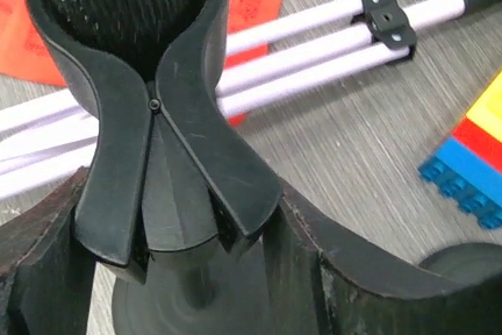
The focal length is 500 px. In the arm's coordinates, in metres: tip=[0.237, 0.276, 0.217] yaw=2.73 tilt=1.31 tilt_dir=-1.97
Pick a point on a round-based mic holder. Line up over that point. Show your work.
Round-based mic holder: at (179, 200)
Going straight down, the gripper lands at: (180, 183)
Error right in the image ≈ 0.001 m
Error up in the image ≈ -0.016 m
Image right, in the arm's axes = (cos(yaw), sin(yaw)) = (cos(2.73), sin(2.73)) = (-0.916, 0.400)
Image up, in the arm's axes = (-sin(yaw), cos(yaw)) = (-0.400, -0.916)
Move = error right * image right + error up * image up = 0.001 * (-0.916, 0.400) + (-0.016) * (-0.400, -0.916) = (0.005, 0.015) m
Target = tip + move = (0.237, 0.276) + (0.005, 0.015) = (0.242, 0.291) m
Distance to move = sqrt(0.005^2 + 0.015^2) = 0.016 m
Lined up before the move (within 0.02 m)? 0.016 < 0.02, so yes
